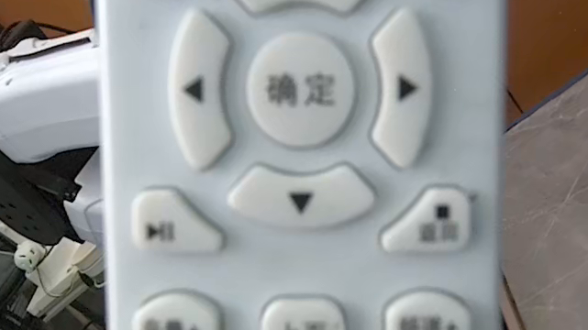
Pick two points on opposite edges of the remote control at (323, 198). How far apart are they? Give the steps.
Physical size ≈ 4.7 cm
Edge pixels: (105, 198), (498, 198)
Size in pixels = 498 - 105 = 393 px
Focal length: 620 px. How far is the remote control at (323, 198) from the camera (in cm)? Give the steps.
Depth = focal length · physical size / size in pixels = 620 · 4.7 / 393 = 7.4 cm
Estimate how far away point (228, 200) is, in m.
0.073
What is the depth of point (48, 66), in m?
0.324
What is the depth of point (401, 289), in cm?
7.5
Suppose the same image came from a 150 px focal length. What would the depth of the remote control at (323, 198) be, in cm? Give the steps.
Depth = focal length · physical size / size in pixels = 150 · 4.7 / 393 = 1.8 cm
